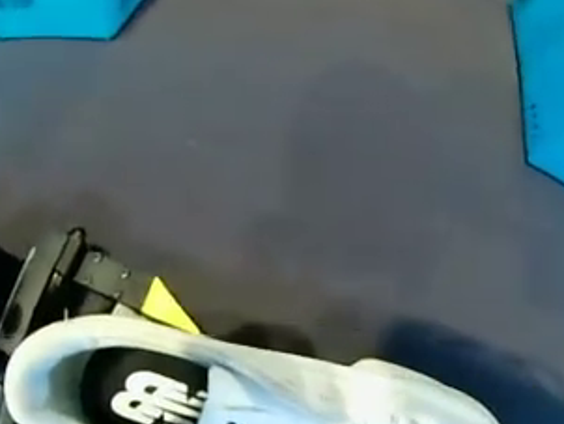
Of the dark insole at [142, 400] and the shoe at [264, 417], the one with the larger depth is the dark insole.
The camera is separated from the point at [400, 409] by 16.8 centimeters.
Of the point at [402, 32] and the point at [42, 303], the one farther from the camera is the point at [402, 32].
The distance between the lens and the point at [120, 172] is 27.6 centimeters.
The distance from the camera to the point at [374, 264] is 27.6 centimeters.
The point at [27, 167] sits 26.9 centimeters from the camera.
